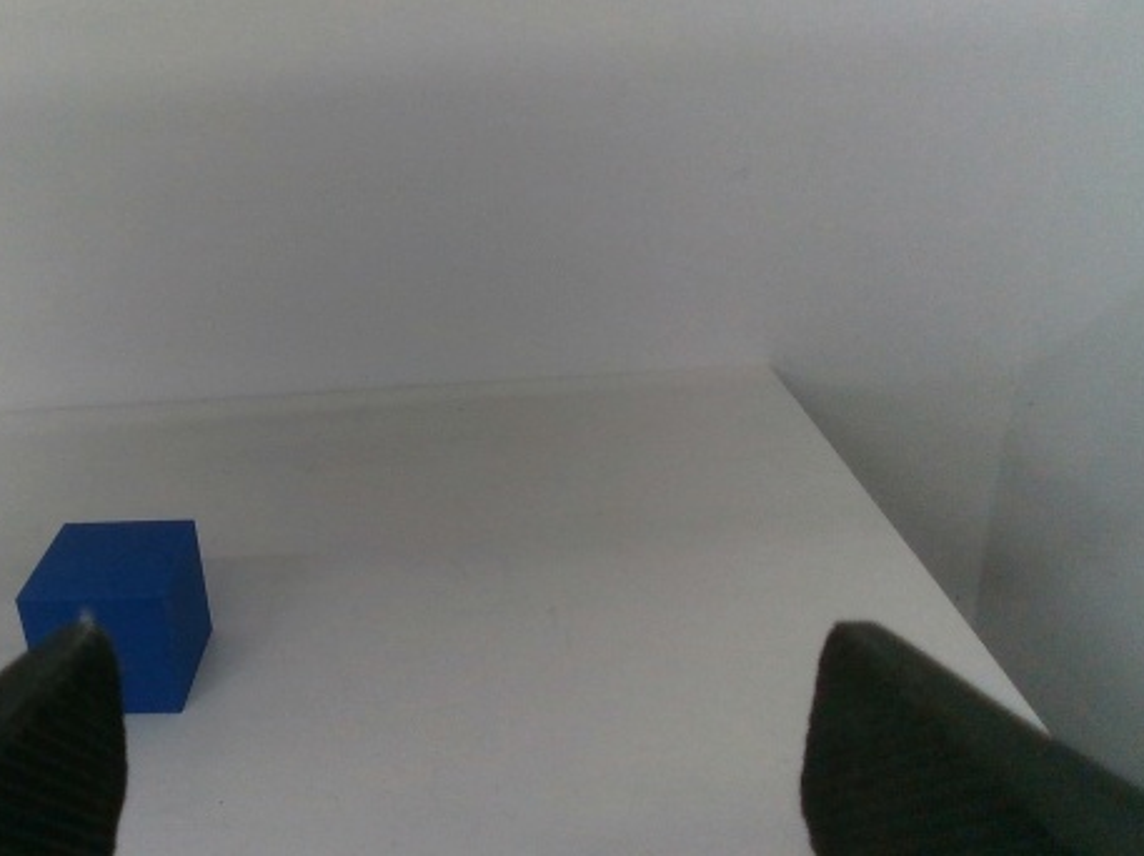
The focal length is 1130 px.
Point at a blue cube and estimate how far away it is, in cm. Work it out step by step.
Location: (118, 571)
Edges: (21, 616), (209, 616)
Apparent size = 209 - 21 = 188 px
Real size ≈ 6.8 cm
Depth = focal length · real size / apparent size = 1130 · 6.8 / 188 = 40.9 cm
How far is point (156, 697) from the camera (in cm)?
40.6
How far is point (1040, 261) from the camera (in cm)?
64.4
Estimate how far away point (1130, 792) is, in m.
0.083
